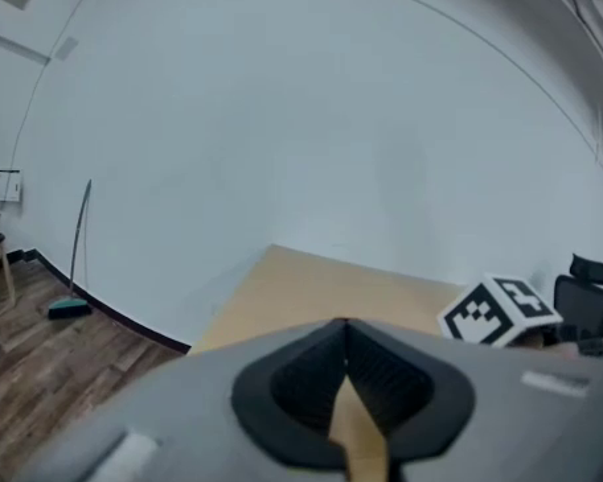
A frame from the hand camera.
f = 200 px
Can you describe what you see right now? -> I see my dark gripper in front of a light tan surface with a marked cube on its right side, a plain white wall behind it, and a broom standing on the floor to the left.
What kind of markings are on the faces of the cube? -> The cube's visible faces have black-and-white square patterns, like fiducial markers.
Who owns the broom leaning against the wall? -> I can't tell from the photo who owns the broom.
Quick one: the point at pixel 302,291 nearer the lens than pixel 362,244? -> Yep.
